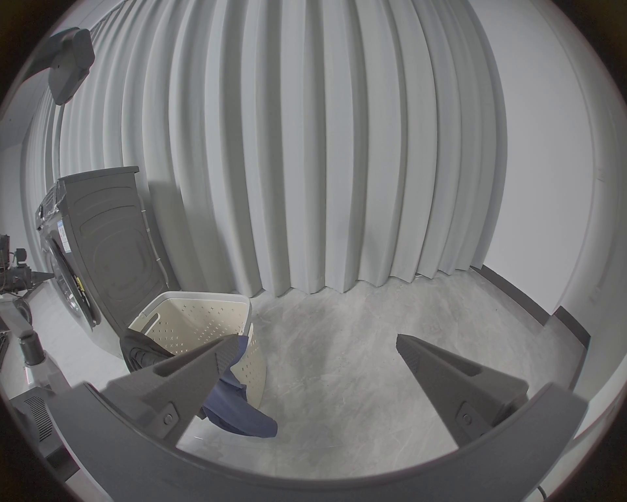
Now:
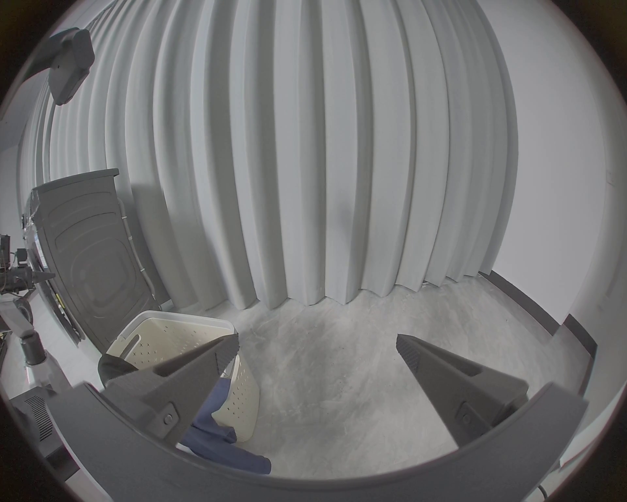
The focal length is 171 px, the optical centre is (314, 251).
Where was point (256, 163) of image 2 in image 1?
[265, 165]
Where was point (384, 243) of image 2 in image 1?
[378, 237]
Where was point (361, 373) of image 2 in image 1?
[358, 351]
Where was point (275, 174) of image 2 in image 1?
[281, 175]
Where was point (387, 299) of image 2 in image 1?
[382, 289]
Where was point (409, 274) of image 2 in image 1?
[402, 266]
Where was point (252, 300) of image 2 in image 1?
[258, 289]
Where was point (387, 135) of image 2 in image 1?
[380, 141]
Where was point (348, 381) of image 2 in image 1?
[346, 358]
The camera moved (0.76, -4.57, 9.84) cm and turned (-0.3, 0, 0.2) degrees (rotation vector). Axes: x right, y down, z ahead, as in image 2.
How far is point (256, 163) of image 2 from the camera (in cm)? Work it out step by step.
Same point in image 1: (265, 165)
Lens distortion: too large to triangulate
Estimated depth ≈ 59.7 cm
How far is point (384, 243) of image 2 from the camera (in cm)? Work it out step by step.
Same point in image 1: (378, 237)
Lens distortion: small
Without the rotation = (378, 237) rotated by (0.3, 0, -0.2) degrees = (378, 236)
Disparity in y = 236 - 243 = -7 px, too small to triangulate
Estimated depth ≈ 81.8 cm
